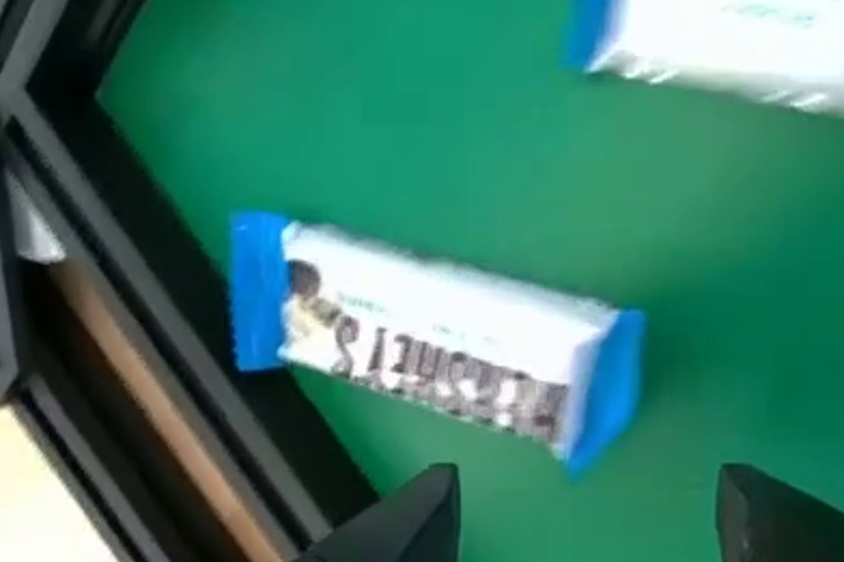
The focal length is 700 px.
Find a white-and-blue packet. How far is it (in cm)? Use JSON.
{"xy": [433, 356], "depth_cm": 13.5}
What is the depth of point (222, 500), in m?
0.18
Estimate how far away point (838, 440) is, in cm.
11.6
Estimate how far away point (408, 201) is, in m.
0.14
